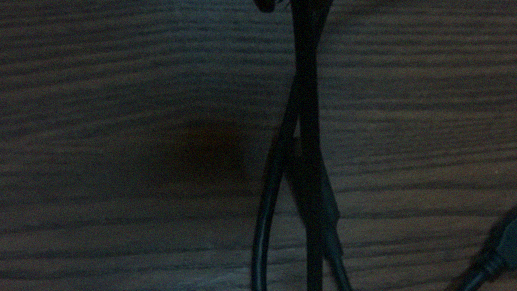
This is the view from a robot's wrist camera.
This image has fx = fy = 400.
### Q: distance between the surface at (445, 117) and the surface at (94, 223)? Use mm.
127

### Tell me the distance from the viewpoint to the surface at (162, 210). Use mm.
131

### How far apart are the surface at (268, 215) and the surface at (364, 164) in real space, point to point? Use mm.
38

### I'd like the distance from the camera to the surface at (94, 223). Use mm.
129

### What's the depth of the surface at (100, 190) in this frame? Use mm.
131

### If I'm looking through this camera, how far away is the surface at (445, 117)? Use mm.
144

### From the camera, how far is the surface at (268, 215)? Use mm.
131

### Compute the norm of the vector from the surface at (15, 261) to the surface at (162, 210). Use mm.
46

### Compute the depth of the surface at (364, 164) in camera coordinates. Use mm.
139

